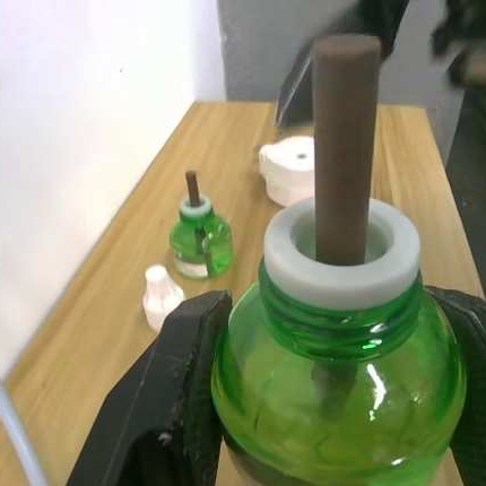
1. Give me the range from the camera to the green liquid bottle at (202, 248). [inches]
Around 12.0 inches.
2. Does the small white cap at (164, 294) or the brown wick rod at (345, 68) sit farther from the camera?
The small white cap.
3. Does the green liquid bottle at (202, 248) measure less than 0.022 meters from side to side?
No.
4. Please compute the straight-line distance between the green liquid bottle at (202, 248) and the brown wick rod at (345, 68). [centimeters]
Around 26.0 centimeters.
